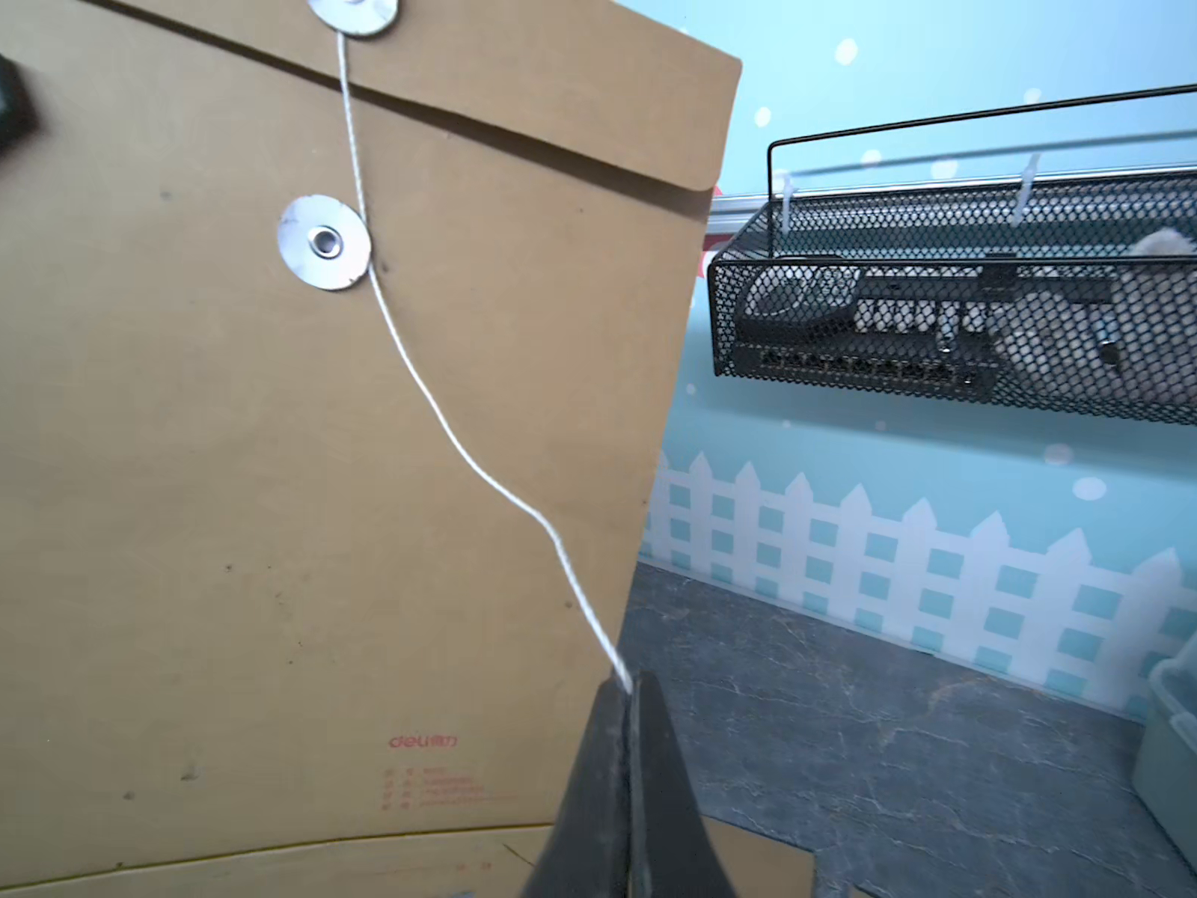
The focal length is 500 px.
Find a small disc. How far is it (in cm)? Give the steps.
Pixel: (326, 248)
Edges: (300, 278), (348, 206)
Size in the image = √((348 - 300)² + (278 - 206)²) = 87 px
Actual size ≈ 2.4 cm
Distance = focal length × actual size / size in the image = 500 × 2.4 / 87 = 13.8 cm
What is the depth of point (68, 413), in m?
0.138
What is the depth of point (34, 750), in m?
0.152
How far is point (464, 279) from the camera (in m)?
0.158
